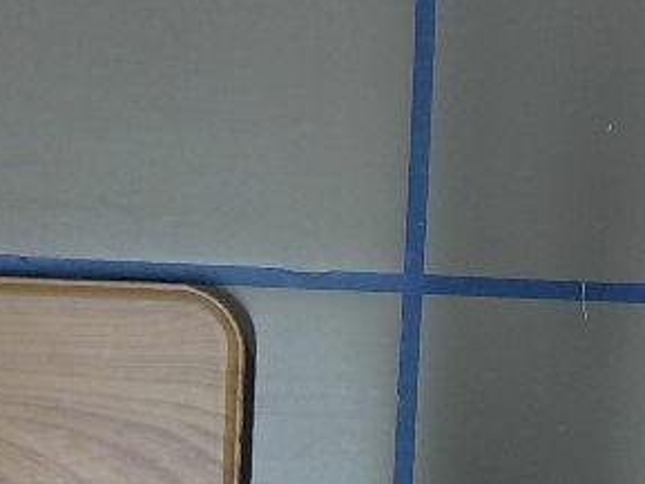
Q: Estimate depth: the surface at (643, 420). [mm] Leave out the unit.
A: 515
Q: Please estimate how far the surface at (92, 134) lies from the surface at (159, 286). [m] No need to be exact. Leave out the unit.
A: 0.08
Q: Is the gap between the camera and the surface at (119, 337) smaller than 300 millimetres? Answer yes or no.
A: no
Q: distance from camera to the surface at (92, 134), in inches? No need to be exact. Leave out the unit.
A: 21
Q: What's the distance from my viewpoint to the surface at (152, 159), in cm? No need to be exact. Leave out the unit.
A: 53
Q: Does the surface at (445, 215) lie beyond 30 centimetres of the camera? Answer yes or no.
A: yes
